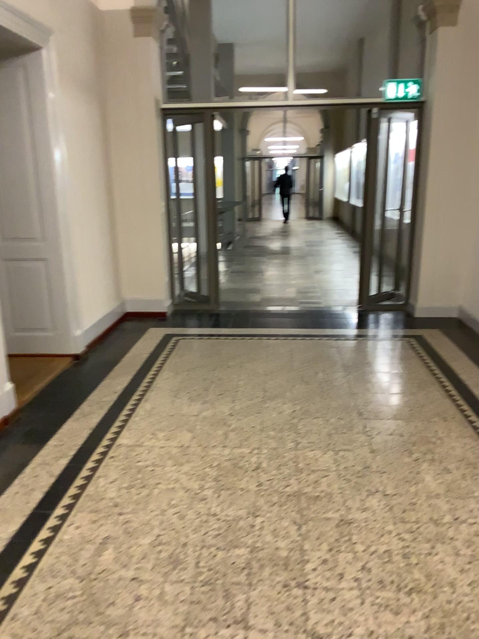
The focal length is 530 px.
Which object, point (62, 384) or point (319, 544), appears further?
point (62, 384)

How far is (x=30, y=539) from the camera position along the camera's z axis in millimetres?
2195

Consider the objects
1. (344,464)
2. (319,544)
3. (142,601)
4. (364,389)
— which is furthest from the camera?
(364,389)

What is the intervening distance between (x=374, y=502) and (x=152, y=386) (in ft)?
6.21

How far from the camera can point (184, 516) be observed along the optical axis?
2.34 m

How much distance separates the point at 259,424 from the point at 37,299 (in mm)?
2202

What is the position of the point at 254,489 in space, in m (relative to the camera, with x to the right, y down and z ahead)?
(0.07, 0.82, 2.54)

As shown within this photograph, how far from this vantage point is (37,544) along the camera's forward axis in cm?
217

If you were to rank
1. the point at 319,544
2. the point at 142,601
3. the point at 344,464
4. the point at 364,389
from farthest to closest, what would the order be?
the point at 364,389 → the point at 344,464 → the point at 319,544 → the point at 142,601

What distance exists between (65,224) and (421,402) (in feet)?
9.72

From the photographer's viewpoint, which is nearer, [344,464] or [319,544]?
[319,544]

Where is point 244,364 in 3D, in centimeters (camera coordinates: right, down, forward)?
(3, 37, 422)

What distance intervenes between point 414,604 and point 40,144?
375 cm

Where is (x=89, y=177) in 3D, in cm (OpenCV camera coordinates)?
(-140, -131, 492)

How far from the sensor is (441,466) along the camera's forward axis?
270 cm

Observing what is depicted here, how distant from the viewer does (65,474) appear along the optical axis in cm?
268

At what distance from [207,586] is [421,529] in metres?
0.94

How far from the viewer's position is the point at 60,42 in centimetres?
413

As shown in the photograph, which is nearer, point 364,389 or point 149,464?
point 149,464

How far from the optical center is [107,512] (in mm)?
2383

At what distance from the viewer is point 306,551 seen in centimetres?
211

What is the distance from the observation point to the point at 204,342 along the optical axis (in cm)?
481

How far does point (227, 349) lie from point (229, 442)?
65.4 inches
